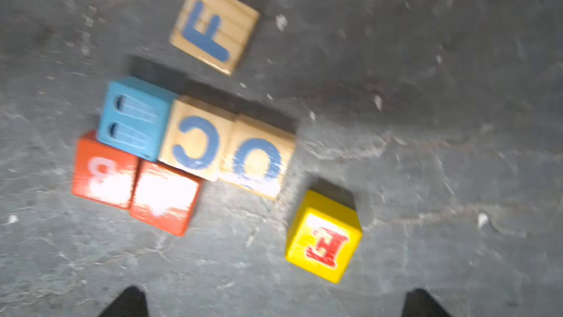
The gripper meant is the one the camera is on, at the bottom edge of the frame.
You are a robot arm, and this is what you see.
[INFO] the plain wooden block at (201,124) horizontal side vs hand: left
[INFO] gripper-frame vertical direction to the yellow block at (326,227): down
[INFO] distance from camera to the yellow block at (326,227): 0.160 metres
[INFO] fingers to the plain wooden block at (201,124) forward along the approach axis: 0.076 metres
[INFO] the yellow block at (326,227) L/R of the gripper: right
